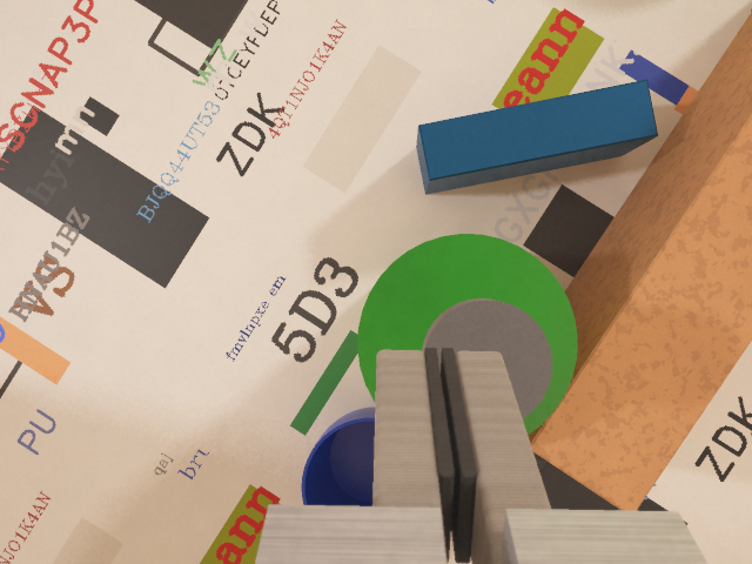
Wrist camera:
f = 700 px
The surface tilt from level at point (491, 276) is 59°.
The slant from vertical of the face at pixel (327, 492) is 10°.
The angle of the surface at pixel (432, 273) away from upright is 31°.
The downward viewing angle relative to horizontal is 88°.
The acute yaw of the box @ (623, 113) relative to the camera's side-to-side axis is 11°.
